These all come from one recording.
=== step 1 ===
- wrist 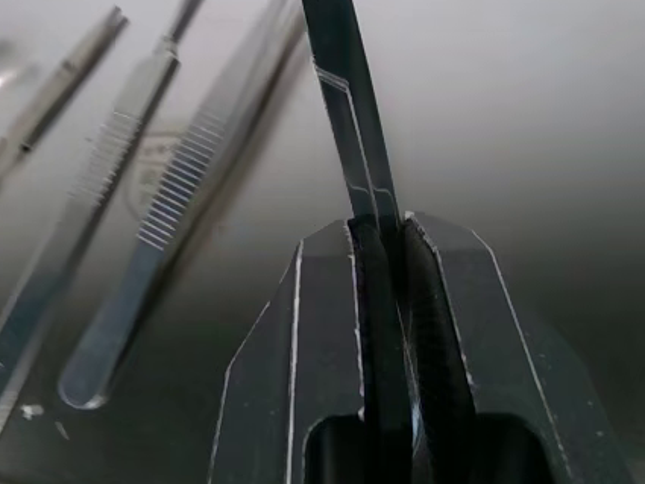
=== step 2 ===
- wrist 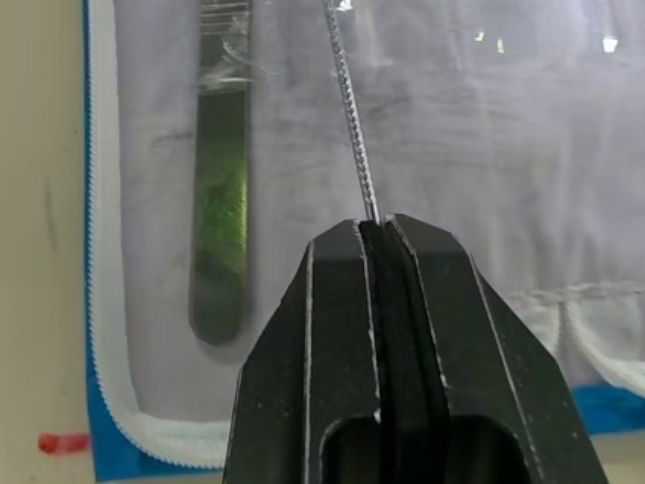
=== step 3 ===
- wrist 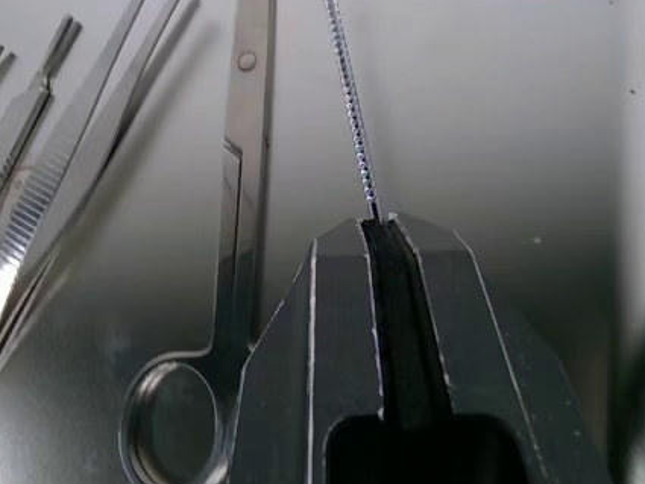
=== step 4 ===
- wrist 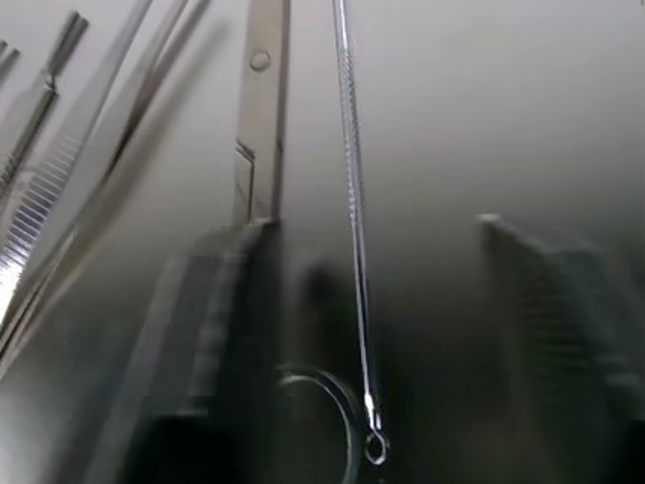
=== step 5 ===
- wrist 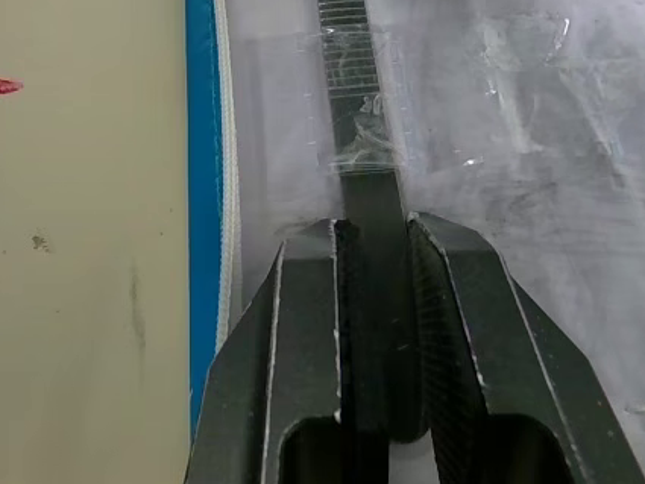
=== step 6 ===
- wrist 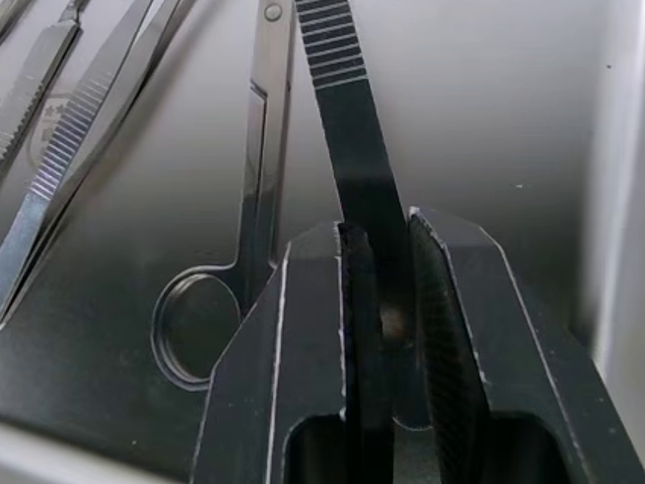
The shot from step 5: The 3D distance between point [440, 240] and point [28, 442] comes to 7.1 centimeters.
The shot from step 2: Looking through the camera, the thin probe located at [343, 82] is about 12.1 centimeters away.
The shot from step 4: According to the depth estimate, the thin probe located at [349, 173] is 11.8 centimeters from the camera.
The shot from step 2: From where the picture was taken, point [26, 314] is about 12.0 centimeters away.
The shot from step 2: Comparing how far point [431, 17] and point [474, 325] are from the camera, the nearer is point [474, 325].
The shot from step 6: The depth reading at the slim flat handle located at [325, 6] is 10.8 centimeters.
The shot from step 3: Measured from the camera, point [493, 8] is 11.7 centimeters away.
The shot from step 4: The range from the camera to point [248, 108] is 12.7 centimeters.
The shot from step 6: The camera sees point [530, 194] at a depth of 11.3 centimeters.
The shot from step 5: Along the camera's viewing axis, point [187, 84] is 11.2 centimeters out.
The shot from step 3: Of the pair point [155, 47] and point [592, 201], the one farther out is point [155, 47].
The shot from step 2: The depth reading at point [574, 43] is 11.8 centimeters.
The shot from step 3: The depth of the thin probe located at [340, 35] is 12.1 centimeters.
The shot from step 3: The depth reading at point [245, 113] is 12.1 centimeters.
